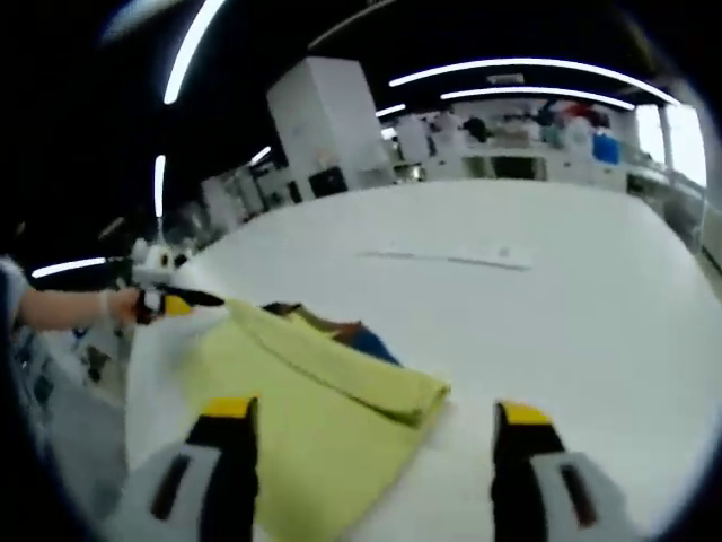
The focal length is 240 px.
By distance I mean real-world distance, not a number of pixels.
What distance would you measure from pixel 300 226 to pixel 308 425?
2.489ft

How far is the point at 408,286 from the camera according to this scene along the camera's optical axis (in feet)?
0.999

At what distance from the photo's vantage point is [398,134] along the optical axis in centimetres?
201.5

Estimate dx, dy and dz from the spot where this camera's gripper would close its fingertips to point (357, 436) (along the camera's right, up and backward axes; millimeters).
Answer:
(-22, -50, -21)

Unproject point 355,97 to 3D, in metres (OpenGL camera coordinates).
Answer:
(-0.219, 2.592, -2.370)

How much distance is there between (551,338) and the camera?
0.552 ft

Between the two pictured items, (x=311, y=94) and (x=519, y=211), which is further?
(x=311, y=94)

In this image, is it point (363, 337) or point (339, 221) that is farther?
point (339, 221)

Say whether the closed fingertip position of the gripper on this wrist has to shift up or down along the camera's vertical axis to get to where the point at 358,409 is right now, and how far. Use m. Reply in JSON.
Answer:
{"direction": "down", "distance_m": 0.037}

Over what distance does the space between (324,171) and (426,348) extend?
2.753 metres

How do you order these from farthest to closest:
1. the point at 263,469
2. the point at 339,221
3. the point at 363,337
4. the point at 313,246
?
the point at 339,221 > the point at 313,246 > the point at 363,337 > the point at 263,469

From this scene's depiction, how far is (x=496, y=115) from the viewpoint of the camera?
4209 mm

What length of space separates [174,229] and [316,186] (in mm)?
4161

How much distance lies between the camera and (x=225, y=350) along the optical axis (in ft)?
0.934

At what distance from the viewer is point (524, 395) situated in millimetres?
139

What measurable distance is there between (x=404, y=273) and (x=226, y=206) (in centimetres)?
621.8

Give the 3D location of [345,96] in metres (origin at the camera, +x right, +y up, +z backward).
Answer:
(-0.340, 2.498, -2.252)

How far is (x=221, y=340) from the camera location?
0.307 m

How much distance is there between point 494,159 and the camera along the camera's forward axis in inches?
92.40

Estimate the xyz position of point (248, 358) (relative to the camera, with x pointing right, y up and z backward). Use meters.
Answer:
(-0.154, -0.083, -0.258)

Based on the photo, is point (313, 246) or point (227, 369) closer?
point (227, 369)

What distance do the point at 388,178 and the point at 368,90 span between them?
1.457 m

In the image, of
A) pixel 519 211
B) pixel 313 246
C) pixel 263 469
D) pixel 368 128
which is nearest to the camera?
pixel 263 469

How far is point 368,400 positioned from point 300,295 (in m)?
0.240

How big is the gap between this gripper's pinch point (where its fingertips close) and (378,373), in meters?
0.050

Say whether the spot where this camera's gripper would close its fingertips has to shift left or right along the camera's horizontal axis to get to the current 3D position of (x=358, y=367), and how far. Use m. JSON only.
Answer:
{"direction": "left", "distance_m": 0.023}

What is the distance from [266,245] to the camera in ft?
2.412
